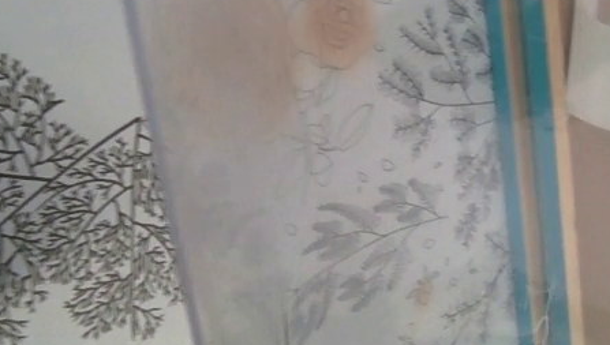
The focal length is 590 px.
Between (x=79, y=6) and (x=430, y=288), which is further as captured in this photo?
(x=430, y=288)

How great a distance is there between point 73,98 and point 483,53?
0.543 ft

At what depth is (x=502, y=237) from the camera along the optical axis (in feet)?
0.813

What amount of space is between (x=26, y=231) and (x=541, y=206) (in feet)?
0.663

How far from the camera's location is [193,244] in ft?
0.450

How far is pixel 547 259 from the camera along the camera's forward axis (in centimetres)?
25.4

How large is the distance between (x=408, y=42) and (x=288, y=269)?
0.282 feet

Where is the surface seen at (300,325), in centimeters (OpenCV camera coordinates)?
(-0.1, 4.2, 16.4)

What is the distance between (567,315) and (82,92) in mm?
224

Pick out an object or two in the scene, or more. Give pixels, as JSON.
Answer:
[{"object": "clear sheet", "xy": [340, 122]}]

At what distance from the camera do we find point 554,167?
24.4cm

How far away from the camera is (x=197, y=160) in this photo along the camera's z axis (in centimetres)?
13.7

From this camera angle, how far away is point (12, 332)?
0.354ft

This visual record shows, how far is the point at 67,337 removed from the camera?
4.55 inches

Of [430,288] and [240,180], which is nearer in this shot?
[240,180]

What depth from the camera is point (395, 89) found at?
191mm

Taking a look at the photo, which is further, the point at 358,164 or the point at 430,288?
the point at 430,288

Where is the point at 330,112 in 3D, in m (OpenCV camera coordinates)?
(0.007, -0.017, 0.169)
